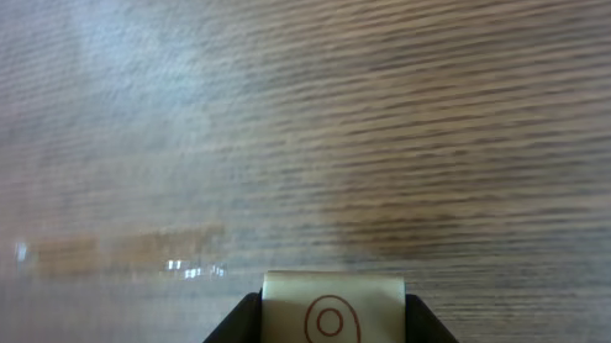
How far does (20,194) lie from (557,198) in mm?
181

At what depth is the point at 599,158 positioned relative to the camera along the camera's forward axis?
0.10m

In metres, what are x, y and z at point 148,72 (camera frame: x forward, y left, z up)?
(0.126, 0.048, 0.031)

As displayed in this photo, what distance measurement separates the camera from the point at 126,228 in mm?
146

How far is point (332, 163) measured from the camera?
119mm

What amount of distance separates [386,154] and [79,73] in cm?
10.1

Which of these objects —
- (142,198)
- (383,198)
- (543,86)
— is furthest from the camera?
(142,198)

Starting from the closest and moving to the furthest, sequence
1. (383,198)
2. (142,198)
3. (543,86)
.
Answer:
(543,86)
(383,198)
(142,198)

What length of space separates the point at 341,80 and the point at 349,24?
0.01 metres

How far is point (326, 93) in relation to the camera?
0.372ft

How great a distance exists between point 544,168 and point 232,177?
91 mm

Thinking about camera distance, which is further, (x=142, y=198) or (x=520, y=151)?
(x=142, y=198)

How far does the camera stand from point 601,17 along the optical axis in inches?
3.55

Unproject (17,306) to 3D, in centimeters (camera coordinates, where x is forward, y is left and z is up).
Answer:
(17.3, 11.8, -5.6)

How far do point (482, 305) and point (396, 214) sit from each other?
0.129ft

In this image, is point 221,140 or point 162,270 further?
point 162,270

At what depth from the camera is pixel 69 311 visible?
0.546 feet

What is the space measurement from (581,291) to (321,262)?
7.8 centimetres

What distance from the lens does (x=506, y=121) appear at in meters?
0.10

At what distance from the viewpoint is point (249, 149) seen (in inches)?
4.91

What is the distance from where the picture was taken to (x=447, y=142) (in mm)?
108

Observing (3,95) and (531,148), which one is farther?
(3,95)

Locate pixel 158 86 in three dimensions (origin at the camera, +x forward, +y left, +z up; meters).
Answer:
(0.127, 0.045, 0.026)
